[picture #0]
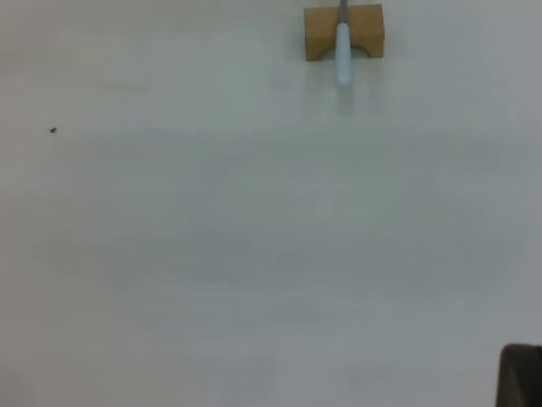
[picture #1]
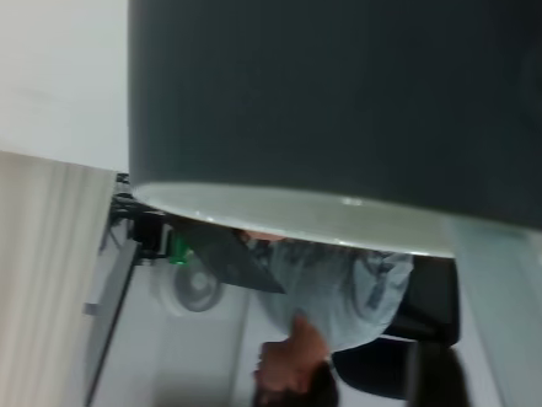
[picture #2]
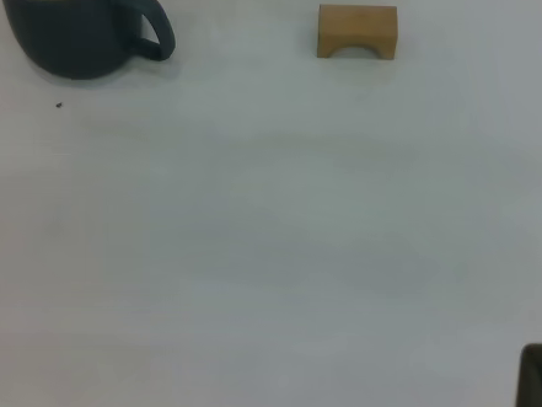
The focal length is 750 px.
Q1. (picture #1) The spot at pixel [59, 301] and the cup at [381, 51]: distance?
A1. 86.2 cm.

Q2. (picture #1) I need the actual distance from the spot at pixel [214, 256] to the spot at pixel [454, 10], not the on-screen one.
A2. 201.6 cm.

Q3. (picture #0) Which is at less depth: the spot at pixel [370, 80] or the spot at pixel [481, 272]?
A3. The spot at pixel [481, 272].

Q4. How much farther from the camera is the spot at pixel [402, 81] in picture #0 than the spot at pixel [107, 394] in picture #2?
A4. 10.7 cm.

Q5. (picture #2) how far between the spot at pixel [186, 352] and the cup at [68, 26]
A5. 23.7 cm.

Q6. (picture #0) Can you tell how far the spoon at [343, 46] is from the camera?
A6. 54.8 cm.

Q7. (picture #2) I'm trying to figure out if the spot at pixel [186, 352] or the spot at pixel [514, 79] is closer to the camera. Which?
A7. The spot at pixel [186, 352].

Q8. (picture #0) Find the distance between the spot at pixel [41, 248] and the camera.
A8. 52.3 cm.

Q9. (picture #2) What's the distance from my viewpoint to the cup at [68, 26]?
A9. 52.2 cm.

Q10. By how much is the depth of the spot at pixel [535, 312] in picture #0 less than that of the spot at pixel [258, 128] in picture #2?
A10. 7.6 cm.

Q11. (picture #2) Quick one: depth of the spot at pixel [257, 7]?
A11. 61.1 cm.

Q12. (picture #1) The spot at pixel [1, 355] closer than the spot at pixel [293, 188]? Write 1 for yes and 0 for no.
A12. 0

